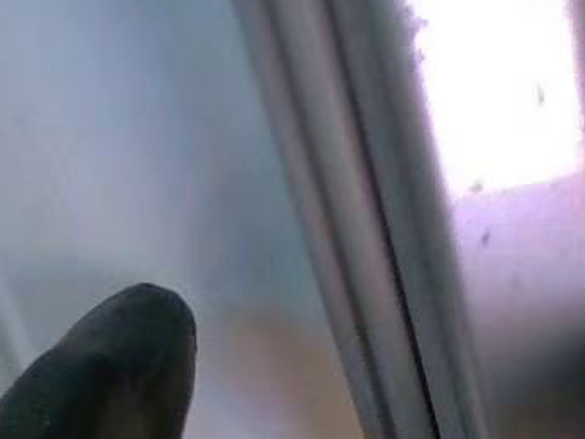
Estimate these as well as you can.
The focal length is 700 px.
Measure the spot at pixel (375, 222) to the spot at pixel (503, 81), straight line. (in centimetres)
=> 2.1 cm
What is the distance between the camera and the spot at pixel (534, 30) in centimetres?
=> 7.6 cm
what depth is the spot at pixel (339, 85) at
(in centimetres)
=> 7.9 cm
What's the spatial distance between the spot at pixel (339, 85) and the spot at pixel (498, 248) in centimetres?
=> 2.6 cm
If I'm looking through this camera, how far away is the spot at pixel (549, 420) in centimetres?
=> 7.9 cm
The spot at pixel (498, 248) — depth in centimetres?
=> 7.9 cm
